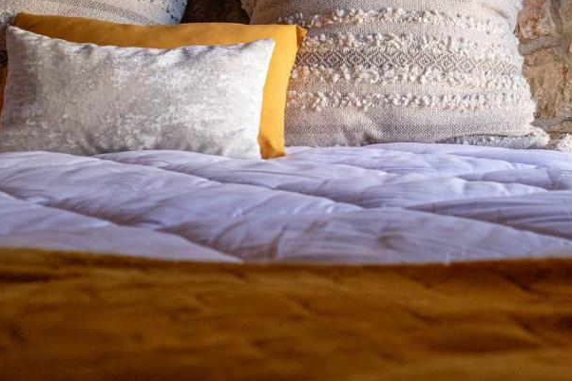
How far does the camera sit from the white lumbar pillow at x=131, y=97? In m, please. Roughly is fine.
1.99 metres
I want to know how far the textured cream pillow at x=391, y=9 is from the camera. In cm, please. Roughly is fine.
223 centimetres
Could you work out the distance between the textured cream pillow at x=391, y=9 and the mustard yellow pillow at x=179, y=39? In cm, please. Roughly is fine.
40 centimetres
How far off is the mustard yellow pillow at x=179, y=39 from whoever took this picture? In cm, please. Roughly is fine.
215 centimetres
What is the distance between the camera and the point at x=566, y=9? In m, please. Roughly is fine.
2.65 metres
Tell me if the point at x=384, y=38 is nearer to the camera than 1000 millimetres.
Nope
